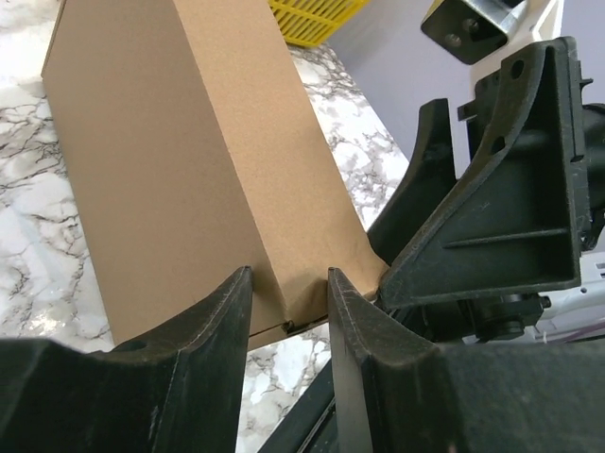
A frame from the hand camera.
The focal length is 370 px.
Checking: how far is the paper box seen at (190, 160) from my camera right now (millimeters)? Number only.
Answer: 165
How far back is the spot at (316, 111) relative to the spot at (248, 359), as seen by the camera (millimeters)? Number only.
Answer: 239
Can you tell me whether the spot at (242, 242) or the spot at (553, 27) is closer to the camera?
Answer: spot at (242, 242)
does the camera sit more than 290 millimeters from the spot at (572, 296)
(Y/N)
Answer: Y
Compute the depth of the spot at (256, 239) in camera coordinates. Report lengths in millimeters. Number only.
Answer: 141
How far off is the spot at (50, 175) from whoever took this picture (millimeters)? Number only.
Answer: 282
How far is the paper box seen at (190, 160) located from the spot at (256, 239) (millimeters)? Number only.
Answer: 53
